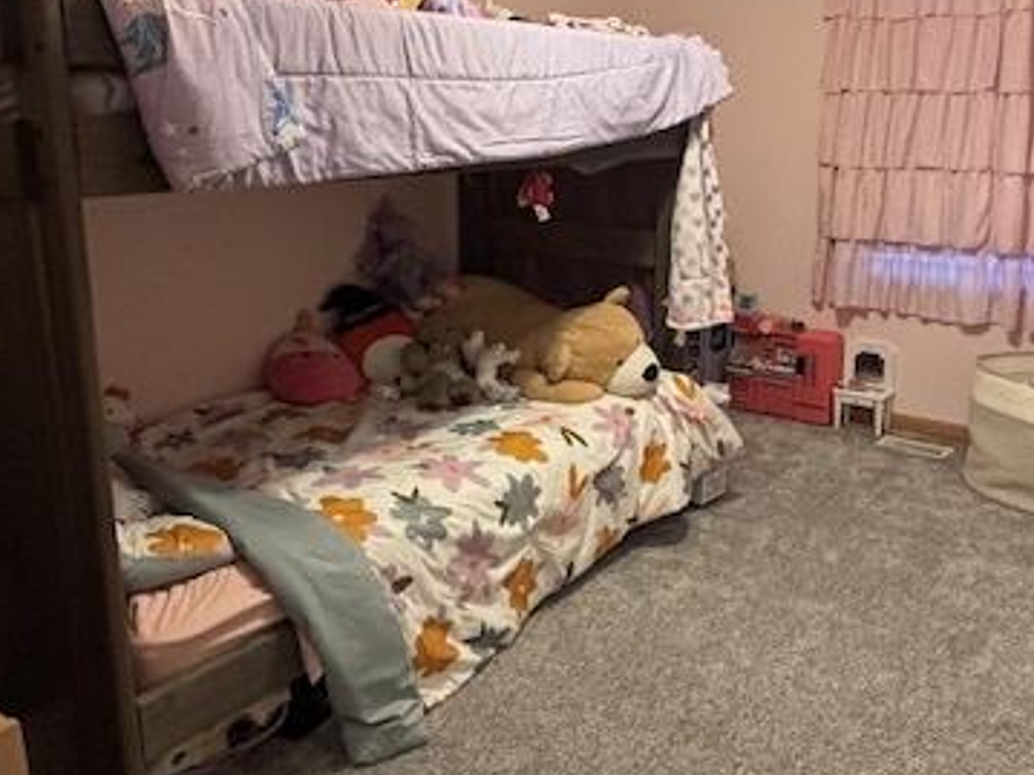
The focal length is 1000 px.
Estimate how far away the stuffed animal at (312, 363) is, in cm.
291.8
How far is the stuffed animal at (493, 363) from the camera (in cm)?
298.0
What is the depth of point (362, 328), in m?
3.135
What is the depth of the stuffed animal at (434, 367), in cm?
294.7
